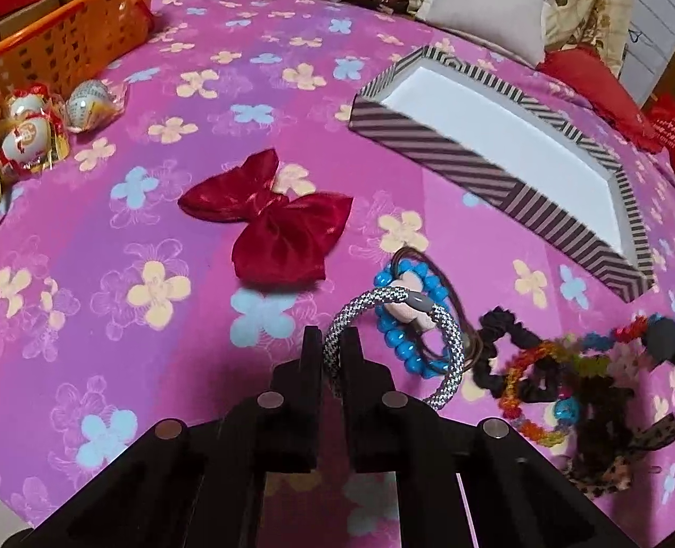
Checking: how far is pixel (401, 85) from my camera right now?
32.9 cm
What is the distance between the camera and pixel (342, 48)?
37.2 cm
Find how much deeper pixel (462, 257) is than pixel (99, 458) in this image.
10.3 cm
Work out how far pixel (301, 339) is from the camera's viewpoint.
16.8 cm
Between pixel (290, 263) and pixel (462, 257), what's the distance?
12.3 cm
